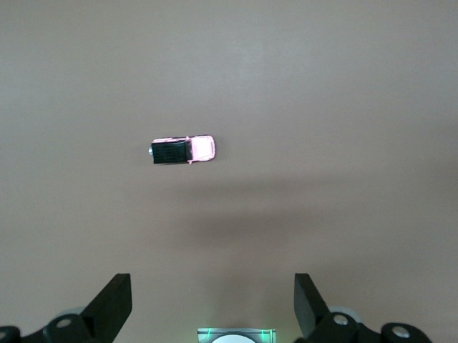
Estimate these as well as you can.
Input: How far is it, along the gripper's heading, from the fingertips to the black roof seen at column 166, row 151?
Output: ~395 millimeters
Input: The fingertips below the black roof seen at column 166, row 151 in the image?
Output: yes
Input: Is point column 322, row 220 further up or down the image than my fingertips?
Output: up
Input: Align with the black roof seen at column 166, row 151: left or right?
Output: left
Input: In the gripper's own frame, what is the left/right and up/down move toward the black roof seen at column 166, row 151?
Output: 119 millimeters left, 73 millimeters up
